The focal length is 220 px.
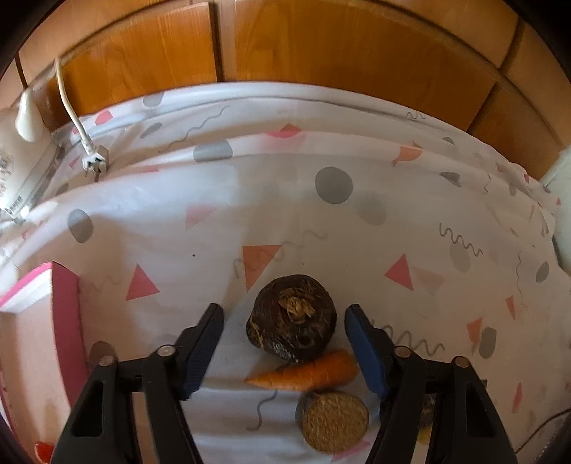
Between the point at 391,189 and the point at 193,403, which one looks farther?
the point at 391,189

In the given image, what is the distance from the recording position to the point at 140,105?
0.19 meters

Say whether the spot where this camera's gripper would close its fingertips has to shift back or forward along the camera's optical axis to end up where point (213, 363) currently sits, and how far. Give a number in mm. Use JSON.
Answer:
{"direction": "back", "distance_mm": 20}

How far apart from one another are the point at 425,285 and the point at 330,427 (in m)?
0.12

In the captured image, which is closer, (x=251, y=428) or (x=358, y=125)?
(x=251, y=428)

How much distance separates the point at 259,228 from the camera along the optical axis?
0.15m

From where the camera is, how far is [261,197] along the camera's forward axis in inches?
6.24

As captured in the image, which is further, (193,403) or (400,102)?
(400,102)

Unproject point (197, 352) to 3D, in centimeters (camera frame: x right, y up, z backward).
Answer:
(-3.2, -3.8, -7.0)

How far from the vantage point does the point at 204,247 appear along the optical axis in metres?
0.14

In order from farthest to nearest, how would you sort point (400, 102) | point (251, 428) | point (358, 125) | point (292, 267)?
1. point (400, 102)
2. point (358, 125)
3. point (292, 267)
4. point (251, 428)

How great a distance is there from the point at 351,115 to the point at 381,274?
0.17 metres

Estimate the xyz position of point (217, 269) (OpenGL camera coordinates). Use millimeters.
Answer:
(-43, -13, -136)

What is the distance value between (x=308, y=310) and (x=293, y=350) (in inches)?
0.83

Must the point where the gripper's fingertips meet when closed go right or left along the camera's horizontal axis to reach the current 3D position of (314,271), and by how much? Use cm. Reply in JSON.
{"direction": "right", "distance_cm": 2.0}

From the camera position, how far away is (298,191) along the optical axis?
6.38 inches

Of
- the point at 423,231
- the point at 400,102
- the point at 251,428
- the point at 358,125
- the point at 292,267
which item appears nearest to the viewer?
the point at 251,428

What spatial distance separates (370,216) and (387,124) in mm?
139

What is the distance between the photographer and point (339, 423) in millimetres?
80

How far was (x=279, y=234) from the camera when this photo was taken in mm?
151

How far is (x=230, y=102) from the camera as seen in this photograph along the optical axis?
199 millimetres

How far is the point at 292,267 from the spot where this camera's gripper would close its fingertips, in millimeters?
26

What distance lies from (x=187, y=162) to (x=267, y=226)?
0.258ft

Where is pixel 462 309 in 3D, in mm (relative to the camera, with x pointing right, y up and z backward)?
(151, -51, -134)

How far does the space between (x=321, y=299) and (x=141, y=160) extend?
0.693 feet

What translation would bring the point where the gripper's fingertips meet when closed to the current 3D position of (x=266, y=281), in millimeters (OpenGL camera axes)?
(-11, 15, -6)

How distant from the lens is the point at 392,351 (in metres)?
0.07
